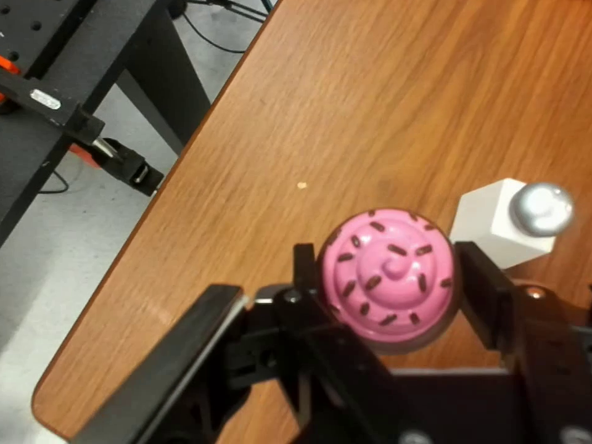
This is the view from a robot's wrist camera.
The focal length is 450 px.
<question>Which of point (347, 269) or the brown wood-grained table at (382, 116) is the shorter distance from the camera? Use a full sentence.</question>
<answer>Point (347, 269) and the brown wood-grained table at (382, 116) differ in depth, and the closer of them is point (347, 269).</answer>
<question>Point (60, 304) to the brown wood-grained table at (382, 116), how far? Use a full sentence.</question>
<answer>The distance separating point (60, 304) and the brown wood-grained table at (382, 116) is roughly 898 millimeters.</answer>
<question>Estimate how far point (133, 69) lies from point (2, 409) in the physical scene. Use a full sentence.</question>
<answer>The direct distance between point (2, 409) and point (133, 69) works out to 818 millimeters.</answer>
